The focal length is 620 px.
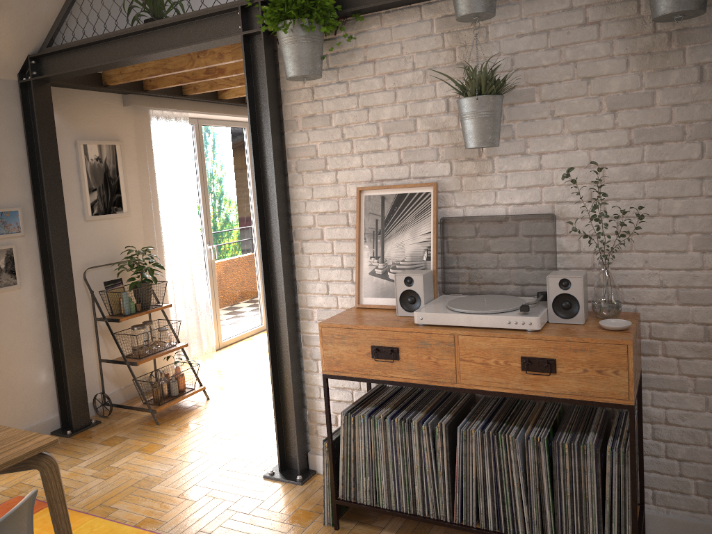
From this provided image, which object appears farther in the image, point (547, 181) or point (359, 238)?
point (359, 238)

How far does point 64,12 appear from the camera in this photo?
3.80 metres

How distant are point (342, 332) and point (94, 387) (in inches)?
107

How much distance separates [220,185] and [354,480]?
157 inches

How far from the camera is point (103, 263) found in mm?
4605

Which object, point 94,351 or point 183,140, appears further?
point 183,140

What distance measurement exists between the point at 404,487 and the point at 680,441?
114 centimetres

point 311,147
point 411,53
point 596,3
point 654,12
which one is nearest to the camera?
point 654,12

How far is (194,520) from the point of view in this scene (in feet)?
9.74

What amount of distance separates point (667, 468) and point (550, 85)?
5.42 ft

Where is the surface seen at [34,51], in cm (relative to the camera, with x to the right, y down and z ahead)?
(-205, -121, 394)

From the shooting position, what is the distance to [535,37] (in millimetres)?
2573

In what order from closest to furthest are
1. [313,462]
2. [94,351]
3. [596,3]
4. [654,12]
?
[654,12], [596,3], [313,462], [94,351]

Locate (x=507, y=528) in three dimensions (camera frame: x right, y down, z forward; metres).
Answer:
(0.60, 1.13, 2.42)

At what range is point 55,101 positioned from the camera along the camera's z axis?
4277mm

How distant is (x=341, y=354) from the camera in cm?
267

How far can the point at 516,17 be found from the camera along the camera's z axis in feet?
8.53

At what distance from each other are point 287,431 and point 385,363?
3.59ft

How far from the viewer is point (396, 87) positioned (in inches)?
114

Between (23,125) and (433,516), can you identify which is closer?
(433,516)

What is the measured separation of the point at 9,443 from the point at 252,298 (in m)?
4.42

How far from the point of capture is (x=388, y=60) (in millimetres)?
2890

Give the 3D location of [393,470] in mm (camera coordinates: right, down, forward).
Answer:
(162, 981, 2633)
